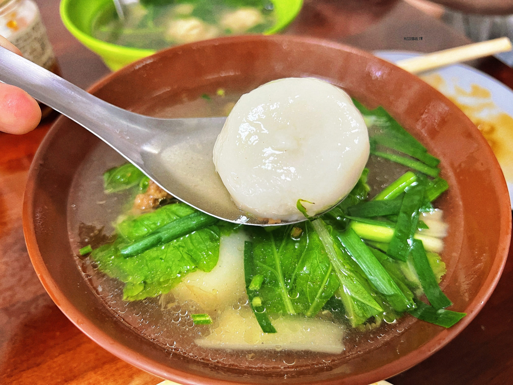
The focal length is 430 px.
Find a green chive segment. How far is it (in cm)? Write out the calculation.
Pixel: (254, 292)
Edge pixels: (244, 242), (266, 332)
Size in the image = √((266 − 244)² + (332 − 242)²) = 93 px
Actual size ≈ 3.3 cm
Depth = focal length × actual size ÷ size in the image = 430 × 3.3 ÷ 93 = 15.3 cm
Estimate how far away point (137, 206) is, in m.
0.17
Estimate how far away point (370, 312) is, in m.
0.15
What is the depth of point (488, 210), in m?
0.15
